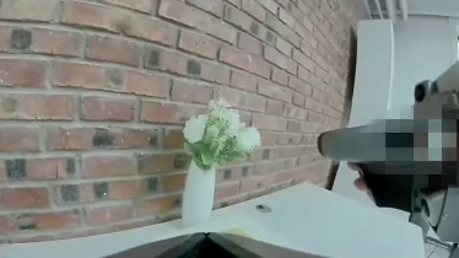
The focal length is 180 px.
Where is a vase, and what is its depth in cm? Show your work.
Pixel: (200, 182)
Opposite edges: (183, 193), (212, 198)
Size in the image = √((212 - 183)² + (198 - 193)²) = 29 px
Actual size ≈ 7.0 cm
Depth = focal length × actual size / size in the image = 180 × 7.0 / 29 = 43.4 cm
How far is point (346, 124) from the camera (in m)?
1.26
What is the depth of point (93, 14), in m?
0.27
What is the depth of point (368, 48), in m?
1.02
